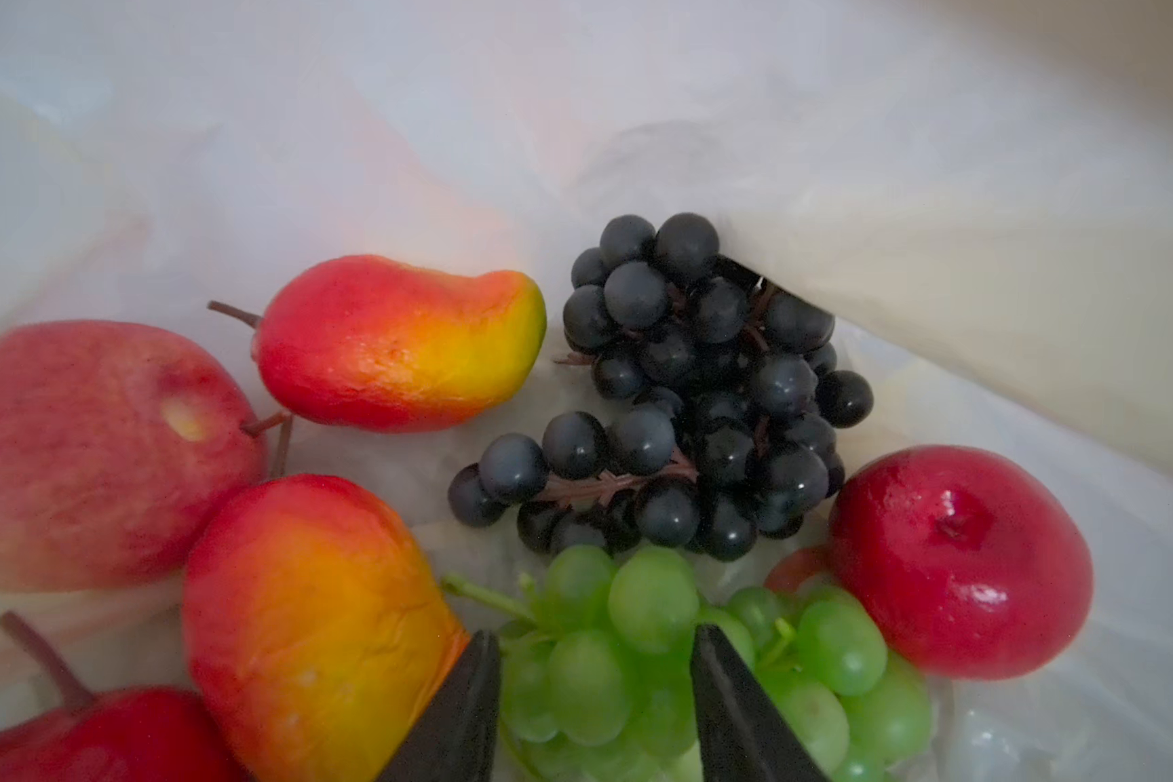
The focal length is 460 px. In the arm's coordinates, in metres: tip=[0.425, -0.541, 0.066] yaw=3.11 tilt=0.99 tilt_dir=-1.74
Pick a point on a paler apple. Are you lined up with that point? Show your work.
Paler apple: pixel (86, 454)
Where the gripper would land, going straight down: (596, 650)
Gap right in the image ~ -0.109 m
Gap up in the image ~ 0.035 m
Image right, in the arm's axes = (cos(yaw), sin(yaw)) = (cos(3.11), sin(3.11)) = (-1.000, 0.032)
Image up, in the arm's axes = (-sin(yaw), cos(yaw)) = (-0.032, -1.000)
Move = gap right * image right + gap up * image up = -0.109 * (-1.000, 0.032) + 0.035 * (-0.032, -1.000) = (0.108, -0.038) m
Goal = tip + move = (0.425, -0.541) + (0.108, -0.038) = (0.533, -0.579) m
Length of the move = sqrt(0.108**2 + (-0.038)**2) = 0.114 m
Lined up (within 0.02 m)? 0.114 >= 0.02, so no
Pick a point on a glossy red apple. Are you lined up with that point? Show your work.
Glossy red apple: pixel (960, 560)
Where the gripper would land, going straight down: (596, 650)
Gap right in the image ~ 0.089 m
Gap up in the image ~ 0.018 m
Image right, in the arm's axes = (cos(yaw), sin(yaw)) = (cos(3.11), sin(3.11)) = (-1.000, 0.032)
Image up, in the arm's axes = (-sin(yaw), cos(yaw)) = (-0.032, -1.000)
Move = gap right * image right + gap up * image up = 0.089 * (-1.000, 0.032) + 0.018 * (-0.032, -1.000) = (-0.090, -0.015) m
Goal = tip + move = (0.425, -0.541) + (-0.090, -0.015) = (0.335, -0.556) m
Length of the move = sqrt((-0.090)**2 + (-0.015)**2) = 0.091 m
Lined up (within 0.02 m)? 0.091 >= 0.02, so no
